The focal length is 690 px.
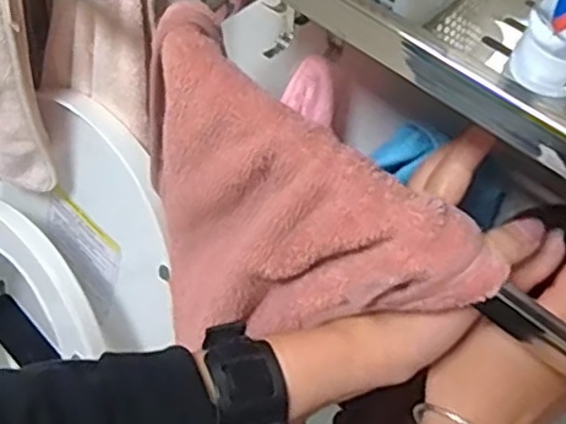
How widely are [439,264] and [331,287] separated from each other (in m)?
0.061

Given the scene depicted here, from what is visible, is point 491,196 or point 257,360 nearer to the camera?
point 257,360

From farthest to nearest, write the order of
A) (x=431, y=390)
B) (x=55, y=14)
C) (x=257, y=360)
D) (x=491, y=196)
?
1. (x=55, y=14)
2. (x=491, y=196)
3. (x=431, y=390)
4. (x=257, y=360)

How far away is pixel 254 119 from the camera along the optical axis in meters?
0.362

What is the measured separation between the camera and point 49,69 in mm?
667

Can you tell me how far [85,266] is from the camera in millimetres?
767

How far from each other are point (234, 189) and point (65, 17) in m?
0.302

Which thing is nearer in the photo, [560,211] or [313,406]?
[313,406]

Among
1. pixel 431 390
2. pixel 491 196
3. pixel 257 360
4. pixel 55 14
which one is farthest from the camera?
pixel 55 14

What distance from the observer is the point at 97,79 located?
0.618 metres

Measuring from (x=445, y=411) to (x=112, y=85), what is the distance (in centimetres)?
38.6

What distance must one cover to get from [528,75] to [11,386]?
279 mm

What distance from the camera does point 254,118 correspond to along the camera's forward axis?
36.2 cm

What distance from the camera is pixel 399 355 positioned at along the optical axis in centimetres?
37.9

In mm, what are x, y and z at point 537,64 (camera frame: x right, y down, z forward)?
(108, -66, 327)

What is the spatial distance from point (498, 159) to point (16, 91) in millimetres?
381

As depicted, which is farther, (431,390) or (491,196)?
(491,196)

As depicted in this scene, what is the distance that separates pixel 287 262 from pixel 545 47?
0.164m

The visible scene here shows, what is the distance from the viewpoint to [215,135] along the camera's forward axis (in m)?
0.398

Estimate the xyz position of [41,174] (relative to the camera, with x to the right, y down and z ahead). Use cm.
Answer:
(-24.8, -3.6, 68.0)

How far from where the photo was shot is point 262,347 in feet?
1.210

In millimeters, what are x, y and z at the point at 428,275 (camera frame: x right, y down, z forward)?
(62, 26, 336)

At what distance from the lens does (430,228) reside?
341mm
